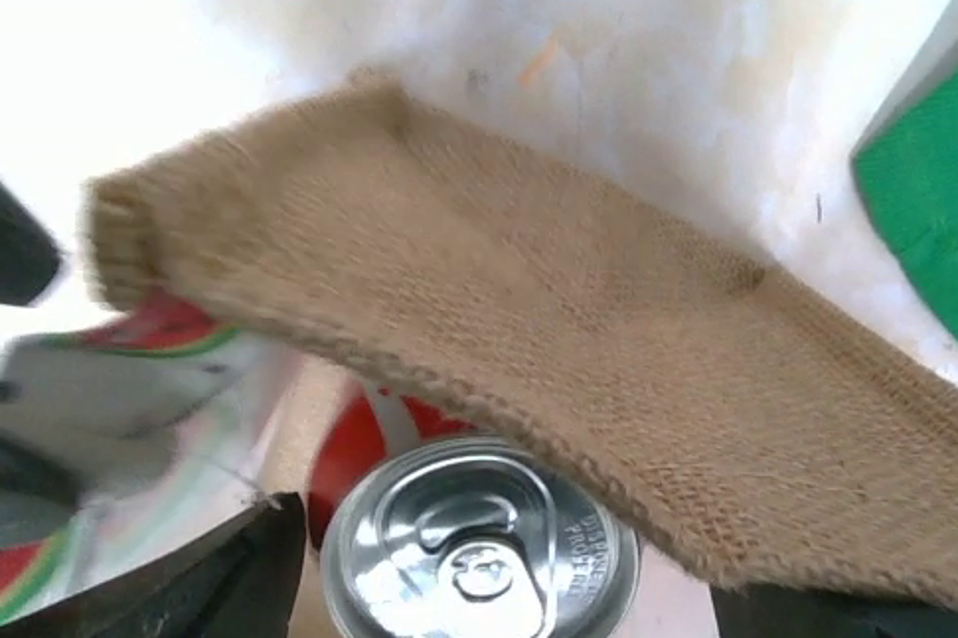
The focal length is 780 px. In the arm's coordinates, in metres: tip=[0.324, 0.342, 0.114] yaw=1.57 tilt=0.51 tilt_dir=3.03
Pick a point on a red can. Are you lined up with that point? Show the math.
Red can: at (378, 425)
Spot straight below the gripper: (505, 508)
Error right in the image ≈ -0.022 m
Error up in the image ≈ 0.023 m
Image right, in the arm's axes = (cos(yaw), sin(yaw)) = (cos(1.57), sin(1.57)) = (0.001, 1.000)
Image up, in the arm's axes = (-sin(yaw), cos(yaw)) = (-1.000, 0.001)
Move = error right * image right + error up * image up = -0.022 * (0.001, 1.000) + 0.023 * (-1.000, 0.001) = (-0.023, -0.022) m
Target = tip + move = (0.324, 0.342) + (-0.023, -0.022) = (0.301, 0.320) m
Length of the move = sqrt((-0.023)^2 + (-0.022)^2) = 0.032 m
Lined up (within 0.02 m)? 0.032 >= 0.02, so no
